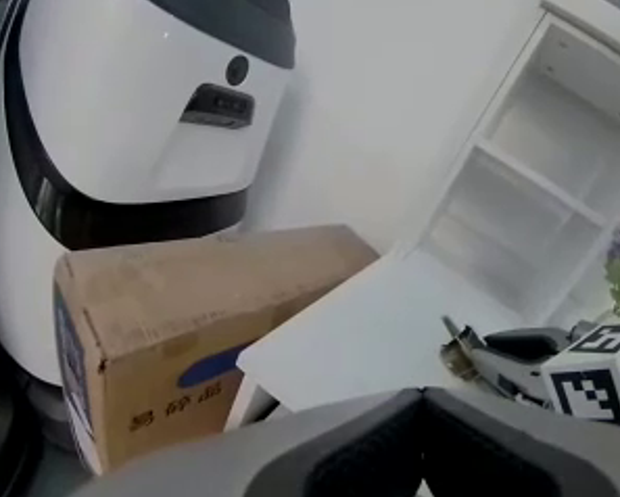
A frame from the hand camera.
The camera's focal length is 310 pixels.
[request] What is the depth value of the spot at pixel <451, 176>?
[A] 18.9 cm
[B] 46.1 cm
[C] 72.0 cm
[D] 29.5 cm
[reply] [B] 46.1 cm
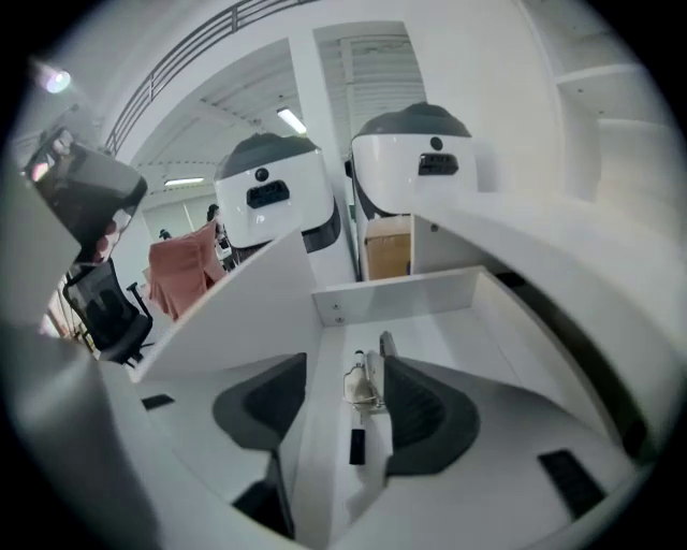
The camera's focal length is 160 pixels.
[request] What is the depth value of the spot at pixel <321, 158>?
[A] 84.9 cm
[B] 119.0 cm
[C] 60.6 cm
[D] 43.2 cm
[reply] [C] 60.6 cm
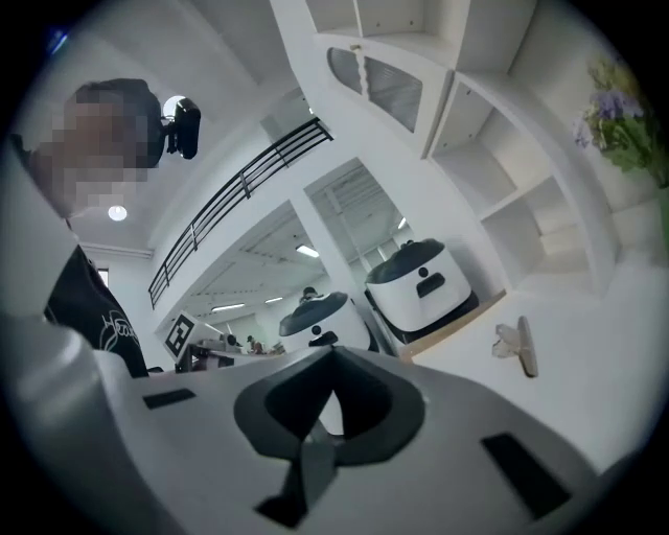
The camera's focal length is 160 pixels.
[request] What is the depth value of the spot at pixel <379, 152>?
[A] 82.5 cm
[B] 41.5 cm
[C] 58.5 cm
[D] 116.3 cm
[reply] [D] 116.3 cm
